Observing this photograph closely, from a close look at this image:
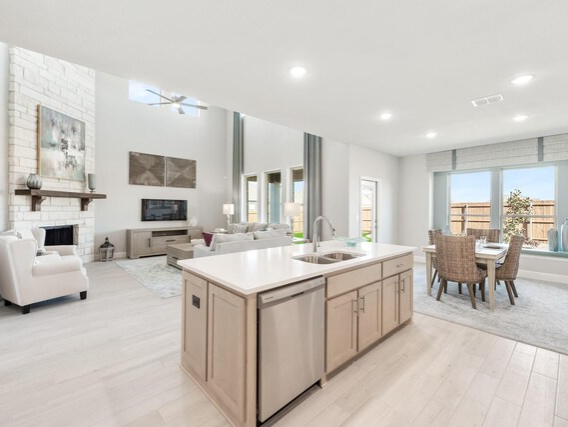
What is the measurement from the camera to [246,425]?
5.12 feet

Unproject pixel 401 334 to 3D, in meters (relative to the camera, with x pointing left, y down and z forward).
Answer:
(-1.23, 1.25, 2.77)

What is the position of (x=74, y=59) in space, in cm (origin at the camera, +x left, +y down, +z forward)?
(191, -141, 257)

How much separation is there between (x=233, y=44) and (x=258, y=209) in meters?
6.04

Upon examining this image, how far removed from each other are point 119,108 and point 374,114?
659 centimetres

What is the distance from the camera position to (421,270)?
553 cm

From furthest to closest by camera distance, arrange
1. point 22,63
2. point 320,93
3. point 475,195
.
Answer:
point 475,195
point 22,63
point 320,93

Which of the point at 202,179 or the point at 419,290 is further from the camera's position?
the point at 202,179

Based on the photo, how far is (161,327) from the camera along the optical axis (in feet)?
9.82

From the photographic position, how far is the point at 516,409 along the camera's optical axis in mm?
1711

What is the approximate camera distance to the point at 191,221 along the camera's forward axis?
8256mm

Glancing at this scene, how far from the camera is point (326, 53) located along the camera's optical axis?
7.70ft

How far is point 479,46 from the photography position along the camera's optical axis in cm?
215

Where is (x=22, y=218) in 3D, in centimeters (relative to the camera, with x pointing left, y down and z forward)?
(455, 9, 495)

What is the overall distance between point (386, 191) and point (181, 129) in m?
6.17

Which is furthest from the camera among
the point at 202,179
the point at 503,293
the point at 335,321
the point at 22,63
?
the point at 202,179

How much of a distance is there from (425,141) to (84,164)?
7292 mm

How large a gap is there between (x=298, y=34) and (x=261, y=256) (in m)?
1.84

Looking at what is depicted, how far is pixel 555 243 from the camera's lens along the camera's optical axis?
4.78 metres

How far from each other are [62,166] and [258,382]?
626 centimetres

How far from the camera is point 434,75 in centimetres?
265

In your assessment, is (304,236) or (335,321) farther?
(304,236)

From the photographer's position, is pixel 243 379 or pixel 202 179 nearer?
pixel 243 379
